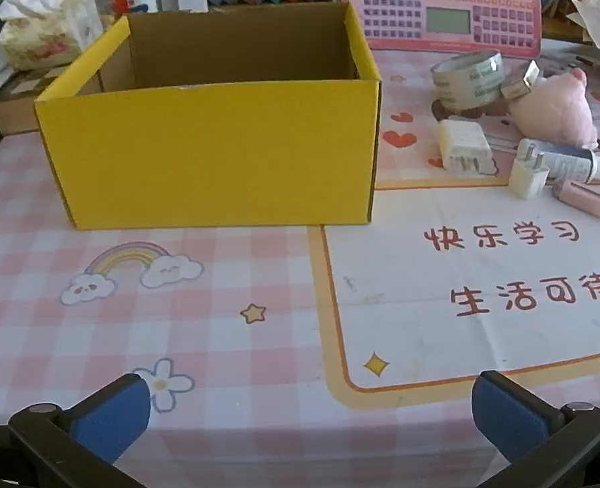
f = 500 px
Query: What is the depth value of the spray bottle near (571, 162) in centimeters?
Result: About 40.8 cm
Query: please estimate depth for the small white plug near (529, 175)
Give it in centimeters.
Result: About 39.2 cm
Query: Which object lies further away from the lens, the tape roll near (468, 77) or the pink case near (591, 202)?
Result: The tape roll
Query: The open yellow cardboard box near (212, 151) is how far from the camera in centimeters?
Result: About 33.2 cm
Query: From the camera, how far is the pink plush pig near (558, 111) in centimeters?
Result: About 41.7 cm
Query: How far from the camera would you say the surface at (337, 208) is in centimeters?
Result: About 37.1 cm
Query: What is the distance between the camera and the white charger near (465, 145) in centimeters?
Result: About 42.1 cm
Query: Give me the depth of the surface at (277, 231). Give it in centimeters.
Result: About 37.8 cm
